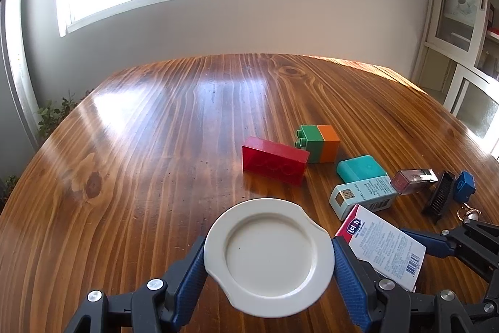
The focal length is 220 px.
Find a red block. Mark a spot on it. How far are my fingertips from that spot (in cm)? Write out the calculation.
Where the fingertips would meet: at (268, 239), depth ≈ 13.1 cm
Red block: at (271, 159), depth ≈ 21.0 cm
Forward = object depth - fingertip depth = 21.0 - 13.1 = 7.9 cm
Right of the fingertips ≈ 0.3 cm
Down from the fingertips ≈ -5.5 cm
Total distance = √(forward² + right² + down²) = √(7.9² + 0.3² + (-5.5)²) = 9.6 cm
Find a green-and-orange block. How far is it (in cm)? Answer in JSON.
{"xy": [318, 139], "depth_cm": 22.6}
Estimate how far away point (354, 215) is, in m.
0.168
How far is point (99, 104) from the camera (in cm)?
36.2
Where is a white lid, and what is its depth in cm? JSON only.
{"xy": [271, 259], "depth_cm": 10.8}
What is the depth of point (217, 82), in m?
0.413
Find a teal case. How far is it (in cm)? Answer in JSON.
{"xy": [362, 167], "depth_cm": 22.0}
